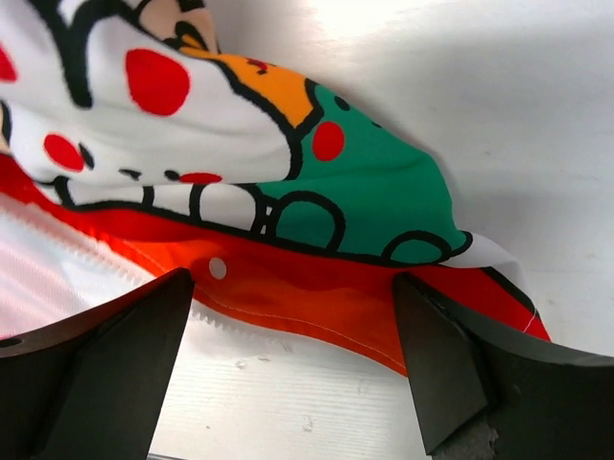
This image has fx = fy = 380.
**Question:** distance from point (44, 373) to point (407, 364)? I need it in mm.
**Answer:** About 104 mm, straight-line.

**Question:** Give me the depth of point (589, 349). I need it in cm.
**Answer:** It's about 14.8 cm away.

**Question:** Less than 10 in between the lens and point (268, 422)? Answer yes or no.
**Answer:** yes

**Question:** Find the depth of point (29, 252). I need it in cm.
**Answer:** 18.5 cm.

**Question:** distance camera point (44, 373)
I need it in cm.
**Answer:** About 6.6 cm from the camera.

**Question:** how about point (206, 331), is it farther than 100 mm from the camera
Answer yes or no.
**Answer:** yes

